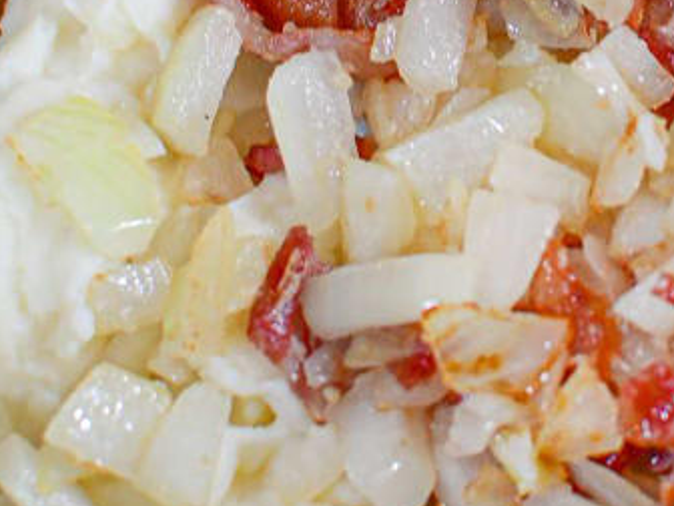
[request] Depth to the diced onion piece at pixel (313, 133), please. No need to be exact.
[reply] about 11 inches
